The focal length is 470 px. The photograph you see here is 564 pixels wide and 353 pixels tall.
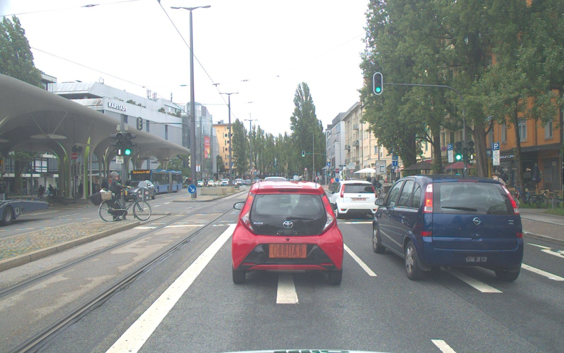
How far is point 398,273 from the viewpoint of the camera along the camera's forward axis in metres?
7.74

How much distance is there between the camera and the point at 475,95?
21337 mm

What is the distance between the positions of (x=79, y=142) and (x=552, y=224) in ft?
137

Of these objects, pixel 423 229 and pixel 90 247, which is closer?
pixel 423 229

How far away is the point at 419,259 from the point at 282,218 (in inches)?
89.7

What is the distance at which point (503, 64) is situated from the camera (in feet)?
70.4

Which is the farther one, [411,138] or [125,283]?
[411,138]

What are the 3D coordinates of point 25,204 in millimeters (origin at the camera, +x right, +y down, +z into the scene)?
(-10199, 1168, 18563)

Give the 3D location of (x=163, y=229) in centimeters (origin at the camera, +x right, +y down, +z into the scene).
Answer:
(-372, 161, 1439)

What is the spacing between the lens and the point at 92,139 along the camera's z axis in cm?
4581

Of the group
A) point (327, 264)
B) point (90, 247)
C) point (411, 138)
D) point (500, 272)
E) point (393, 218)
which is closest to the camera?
point (327, 264)

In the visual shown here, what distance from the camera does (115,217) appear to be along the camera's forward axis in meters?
17.1

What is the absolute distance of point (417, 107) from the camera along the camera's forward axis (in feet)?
108

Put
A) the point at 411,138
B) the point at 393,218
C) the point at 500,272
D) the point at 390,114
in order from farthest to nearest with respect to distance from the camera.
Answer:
1. the point at 411,138
2. the point at 390,114
3. the point at 393,218
4. the point at 500,272

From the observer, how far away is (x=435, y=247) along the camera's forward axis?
6784mm

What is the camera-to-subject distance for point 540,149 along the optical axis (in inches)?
1418

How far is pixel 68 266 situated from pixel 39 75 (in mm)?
81800

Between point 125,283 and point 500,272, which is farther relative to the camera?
point 500,272

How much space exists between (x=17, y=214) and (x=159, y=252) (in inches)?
445

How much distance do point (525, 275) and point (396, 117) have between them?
32.8m

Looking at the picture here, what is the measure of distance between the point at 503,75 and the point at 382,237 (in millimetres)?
14514

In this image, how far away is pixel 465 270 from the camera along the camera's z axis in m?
7.97

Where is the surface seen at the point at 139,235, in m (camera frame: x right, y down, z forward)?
(-4.14, 1.65, 13.34)
